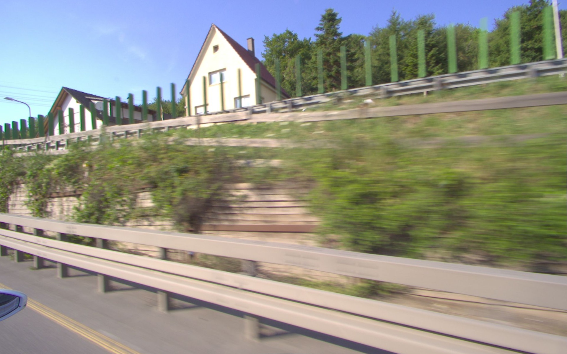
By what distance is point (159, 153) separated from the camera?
6204 mm

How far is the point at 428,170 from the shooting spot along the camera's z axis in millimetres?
3781

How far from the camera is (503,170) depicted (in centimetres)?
335

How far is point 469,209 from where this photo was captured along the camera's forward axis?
10.7 ft

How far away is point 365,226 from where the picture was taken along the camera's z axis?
3.77 meters

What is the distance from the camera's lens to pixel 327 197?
404 cm

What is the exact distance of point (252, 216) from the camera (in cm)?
492

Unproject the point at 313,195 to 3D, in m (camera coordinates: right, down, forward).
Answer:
(0.44, 0.19, 4.34)

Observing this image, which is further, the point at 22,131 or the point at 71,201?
the point at 22,131

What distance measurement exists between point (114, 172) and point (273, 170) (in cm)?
419

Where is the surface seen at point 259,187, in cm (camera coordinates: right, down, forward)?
(-41, 8, 484)

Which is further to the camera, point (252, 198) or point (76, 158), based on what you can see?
point (76, 158)

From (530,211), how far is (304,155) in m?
2.88

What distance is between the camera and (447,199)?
3357 mm

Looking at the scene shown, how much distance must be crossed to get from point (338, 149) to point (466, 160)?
1.69 metres

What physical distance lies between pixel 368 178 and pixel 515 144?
1.62 meters

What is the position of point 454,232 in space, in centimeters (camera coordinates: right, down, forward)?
(200, 56, 340)

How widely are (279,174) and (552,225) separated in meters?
3.40

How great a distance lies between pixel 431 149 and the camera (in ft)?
12.6

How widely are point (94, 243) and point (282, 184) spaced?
16.6 ft

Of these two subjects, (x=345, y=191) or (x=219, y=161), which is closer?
(x=345, y=191)

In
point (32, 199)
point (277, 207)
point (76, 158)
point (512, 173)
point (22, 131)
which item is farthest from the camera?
point (22, 131)

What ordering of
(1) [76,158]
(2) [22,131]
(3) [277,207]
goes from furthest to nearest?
1. (2) [22,131]
2. (1) [76,158]
3. (3) [277,207]
